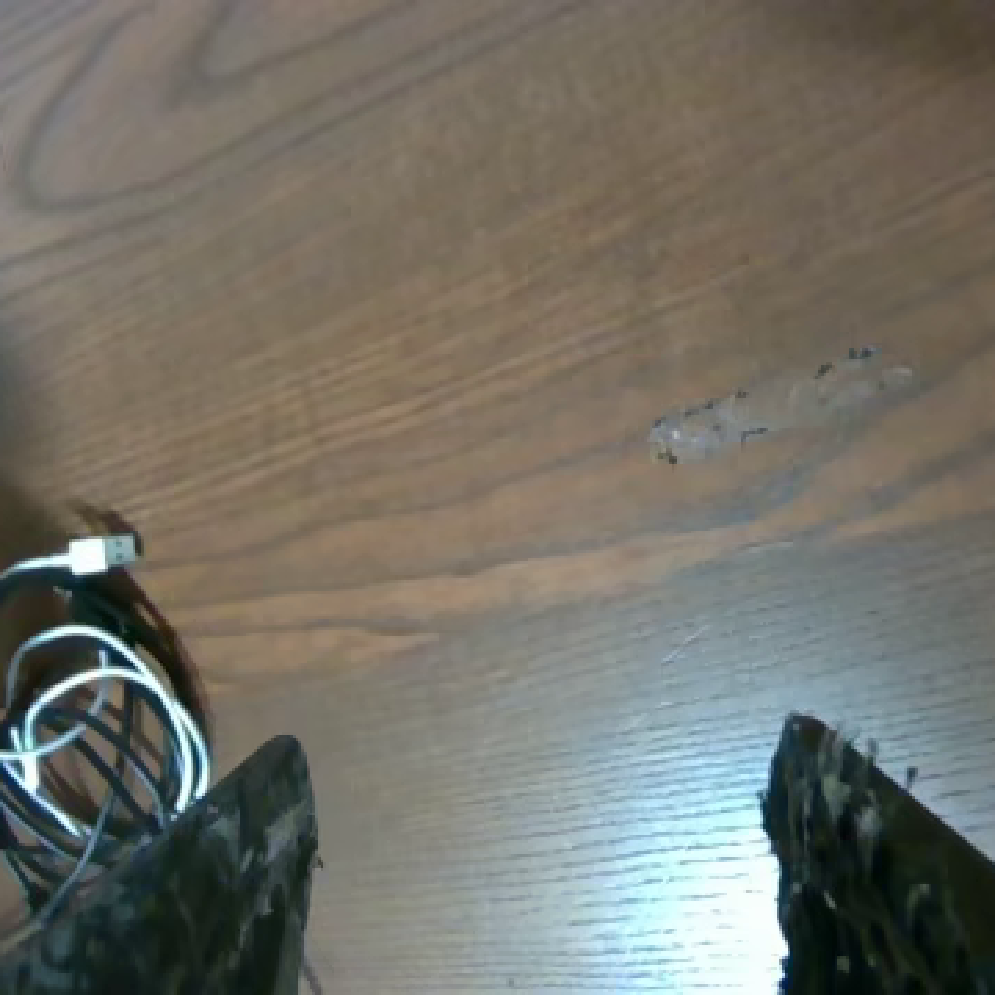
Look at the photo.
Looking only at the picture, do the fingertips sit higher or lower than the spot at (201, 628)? Lower
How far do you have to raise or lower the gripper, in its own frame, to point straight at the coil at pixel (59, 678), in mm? Down by 178mm
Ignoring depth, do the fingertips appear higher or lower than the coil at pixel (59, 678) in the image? Lower
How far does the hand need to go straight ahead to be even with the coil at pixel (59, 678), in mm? 267mm
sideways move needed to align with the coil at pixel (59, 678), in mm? Left by 215mm
